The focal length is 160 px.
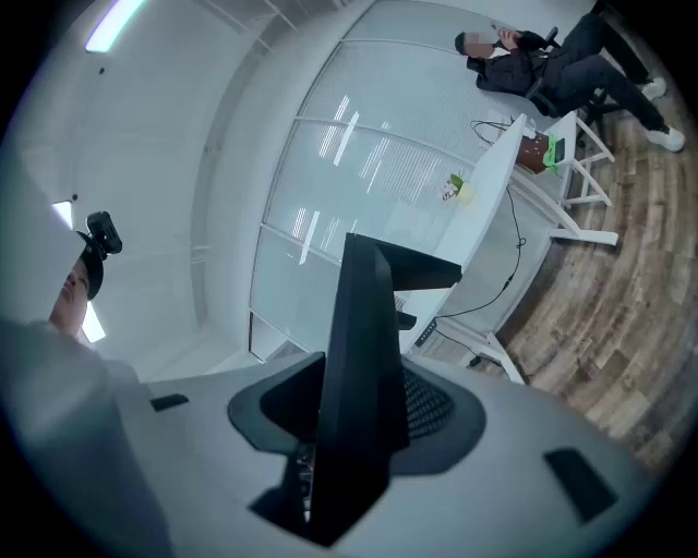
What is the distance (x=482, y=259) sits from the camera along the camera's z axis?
3.113 ft

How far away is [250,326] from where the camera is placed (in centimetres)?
189.5

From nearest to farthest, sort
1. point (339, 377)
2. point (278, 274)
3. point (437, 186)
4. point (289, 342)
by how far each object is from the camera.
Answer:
point (339, 377)
point (437, 186)
point (278, 274)
point (289, 342)

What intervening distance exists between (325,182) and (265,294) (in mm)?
1261

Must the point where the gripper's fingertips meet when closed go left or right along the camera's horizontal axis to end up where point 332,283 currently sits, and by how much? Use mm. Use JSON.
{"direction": "left", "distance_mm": 164}

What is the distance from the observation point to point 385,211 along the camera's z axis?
110.4cm

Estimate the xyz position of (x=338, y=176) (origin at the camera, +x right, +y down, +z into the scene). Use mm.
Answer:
(-108, -752, 1142)

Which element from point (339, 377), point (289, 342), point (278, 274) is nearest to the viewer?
point (339, 377)

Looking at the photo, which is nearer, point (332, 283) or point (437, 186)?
point (437, 186)

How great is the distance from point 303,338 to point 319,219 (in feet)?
3.852

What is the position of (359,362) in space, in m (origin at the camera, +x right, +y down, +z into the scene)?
(0.003, 0.044, 0.078)

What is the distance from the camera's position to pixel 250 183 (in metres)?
1.385

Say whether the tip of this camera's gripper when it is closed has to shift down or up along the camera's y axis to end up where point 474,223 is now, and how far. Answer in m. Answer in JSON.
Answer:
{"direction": "up", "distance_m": 0.248}

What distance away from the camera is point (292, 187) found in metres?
1.275

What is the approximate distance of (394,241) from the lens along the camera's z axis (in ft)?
3.711

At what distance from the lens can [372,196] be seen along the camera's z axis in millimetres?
1106

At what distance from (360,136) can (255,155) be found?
3.545ft

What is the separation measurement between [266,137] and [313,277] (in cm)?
145.6

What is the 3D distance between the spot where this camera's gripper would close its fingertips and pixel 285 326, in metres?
1.771

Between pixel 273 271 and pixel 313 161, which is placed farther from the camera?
pixel 273 271

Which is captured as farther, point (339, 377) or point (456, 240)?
point (456, 240)

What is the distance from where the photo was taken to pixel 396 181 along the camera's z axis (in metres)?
1.034

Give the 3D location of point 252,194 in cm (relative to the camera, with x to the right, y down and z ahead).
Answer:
(-100.1, -80.3, 140.3)

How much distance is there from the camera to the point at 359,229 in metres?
1.187

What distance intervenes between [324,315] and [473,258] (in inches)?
49.95

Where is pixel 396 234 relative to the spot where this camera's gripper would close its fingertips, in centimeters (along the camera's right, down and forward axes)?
(31.2, -33.4, 101.1)

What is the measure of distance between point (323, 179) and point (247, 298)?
60.63 inches
